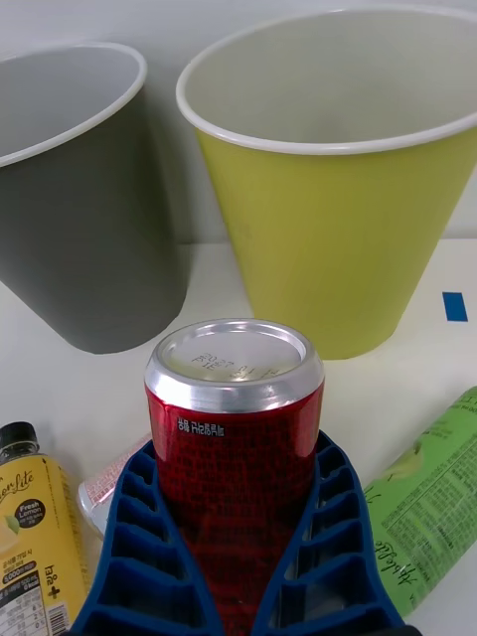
**Question:** Depth estimate for pixel (403, 566), please.
(A) 391 millimeters
(B) 1270 millimeters
(C) 217 millimeters
(D) 704 millimeters
**Answer:** (C) 217 millimeters

**Question:** How far away does pixel (266, 168) sit from the point where this was shot?
(A) 366 millimeters
(B) 204 millimeters
**Answer:** (B) 204 millimeters

**Question:** What's the depth to the yellow bottle at (35, 538)?
(A) 376 millimeters
(B) 255 millimeters
**Answer:** (B) 255 millimeters

**Question:** Distance of the green bottle at (437, 507) from the lens?
(A) 230 millimeters
(B) 110 millimeters
(C) 52 millimeters
**Answer:** (A) 230 millimeters

**Question:** Measured from the camera, is pixel (254, 264) farther than pixel (374, 189)?
(A) No
(B) Yes
**Answer:** (B) Yes

